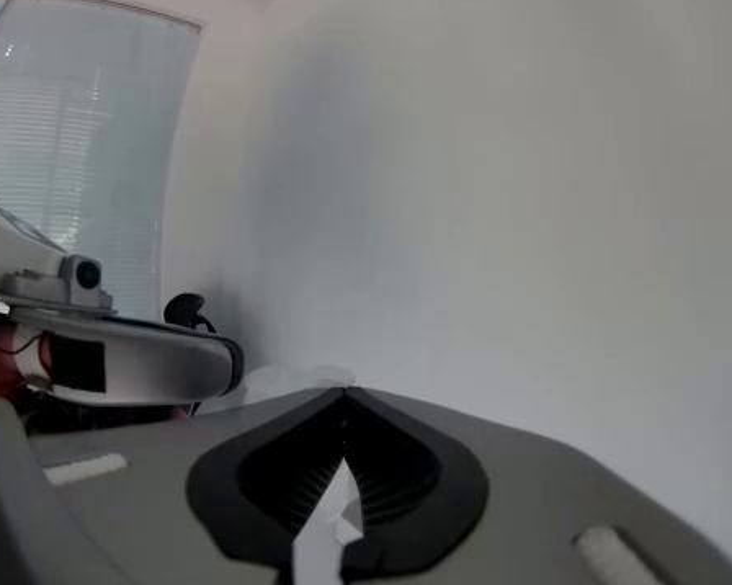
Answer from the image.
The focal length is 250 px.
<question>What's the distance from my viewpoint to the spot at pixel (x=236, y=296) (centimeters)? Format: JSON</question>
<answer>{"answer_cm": 94.7}</answer>
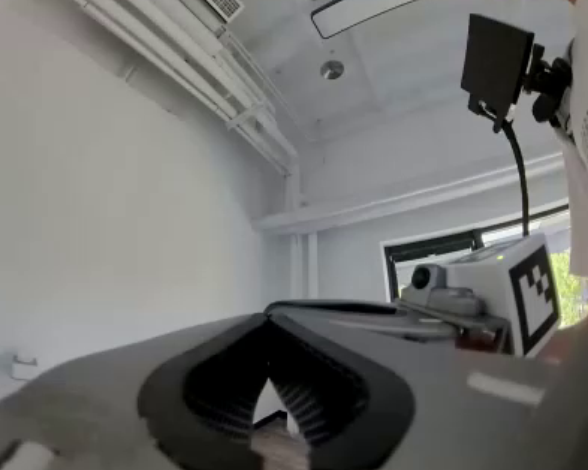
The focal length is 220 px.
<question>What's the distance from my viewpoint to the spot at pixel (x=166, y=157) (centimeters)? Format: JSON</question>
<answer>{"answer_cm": 146.5}</answer>
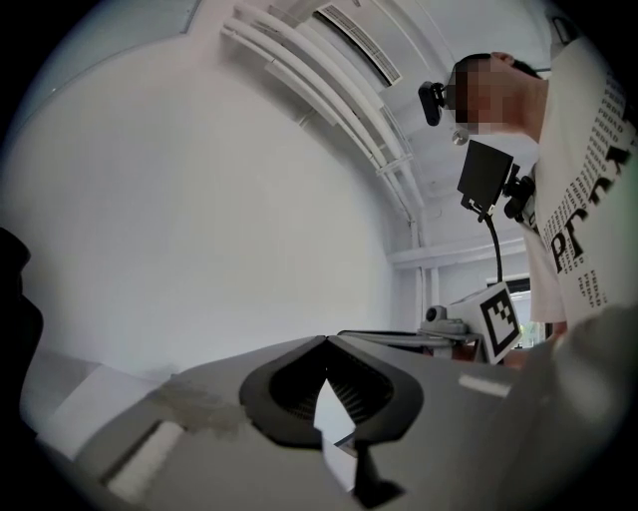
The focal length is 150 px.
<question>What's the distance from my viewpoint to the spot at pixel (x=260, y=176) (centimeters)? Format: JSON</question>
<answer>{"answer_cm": 79.2}</answer>
